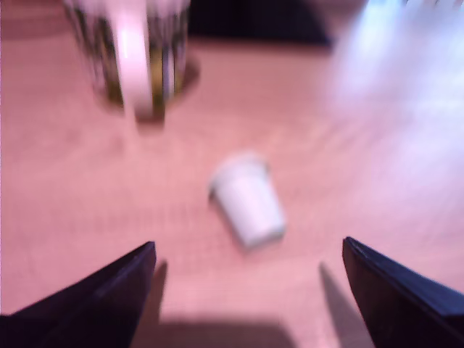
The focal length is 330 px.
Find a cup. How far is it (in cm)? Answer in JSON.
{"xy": [241, 186], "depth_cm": 16.7}
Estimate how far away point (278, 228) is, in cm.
16.1
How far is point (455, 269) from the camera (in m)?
0.175
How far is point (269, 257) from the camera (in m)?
0.169
